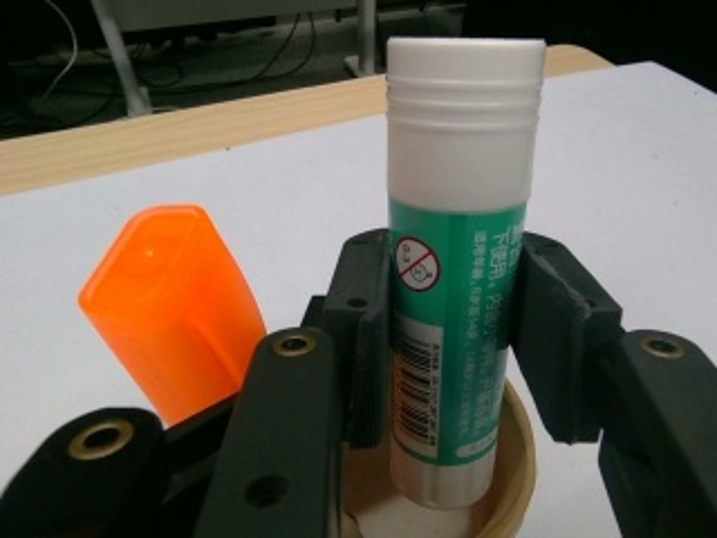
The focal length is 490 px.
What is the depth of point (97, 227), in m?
0.254
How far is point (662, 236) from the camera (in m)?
0.281
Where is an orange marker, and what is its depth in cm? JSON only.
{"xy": [166, 301], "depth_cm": 6.7}
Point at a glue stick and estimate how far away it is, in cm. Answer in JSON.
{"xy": [464, 84], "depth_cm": 7.4}
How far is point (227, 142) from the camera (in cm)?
34.9
